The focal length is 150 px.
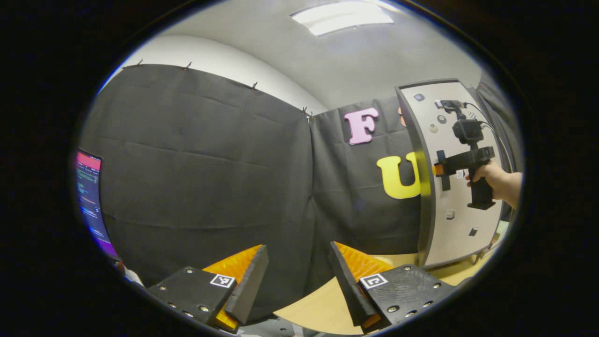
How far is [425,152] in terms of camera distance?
37.6 cm

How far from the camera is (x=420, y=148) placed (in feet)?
1.413

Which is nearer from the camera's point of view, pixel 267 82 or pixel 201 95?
pixel 201 95

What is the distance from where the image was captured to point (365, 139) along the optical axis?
1.029m

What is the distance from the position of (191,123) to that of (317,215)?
1084mm

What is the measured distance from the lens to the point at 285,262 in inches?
31.73

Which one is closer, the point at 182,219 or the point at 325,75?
the point at 182,219

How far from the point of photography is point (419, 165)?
1.730 ft

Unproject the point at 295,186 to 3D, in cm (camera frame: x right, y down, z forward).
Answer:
(-2.0, 13.7, 104.4)

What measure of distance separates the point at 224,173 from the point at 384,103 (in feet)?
4.329

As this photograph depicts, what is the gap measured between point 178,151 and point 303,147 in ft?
3.036

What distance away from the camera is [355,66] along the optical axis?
5.242 feet

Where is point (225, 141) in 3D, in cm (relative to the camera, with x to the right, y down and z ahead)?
(-40.2, -18.1, 72.9)

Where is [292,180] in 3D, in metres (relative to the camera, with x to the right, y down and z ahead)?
(-0.044, 0.087, 1.041)

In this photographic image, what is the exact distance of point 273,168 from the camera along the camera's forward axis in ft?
3.135

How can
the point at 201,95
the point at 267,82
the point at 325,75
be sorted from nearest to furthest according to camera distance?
1. the point at 201,95
2. the point at 267,82
3. the point at 325,75

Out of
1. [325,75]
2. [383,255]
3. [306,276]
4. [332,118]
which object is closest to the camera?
[383,255]

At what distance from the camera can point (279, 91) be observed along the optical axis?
1654 mm

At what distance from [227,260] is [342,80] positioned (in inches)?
106.99

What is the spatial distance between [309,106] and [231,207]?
2.119m

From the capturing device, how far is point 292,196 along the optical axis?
998 mm

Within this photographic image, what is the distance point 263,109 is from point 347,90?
203.2 centimetres

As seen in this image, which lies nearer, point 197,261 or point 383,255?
point 197,261
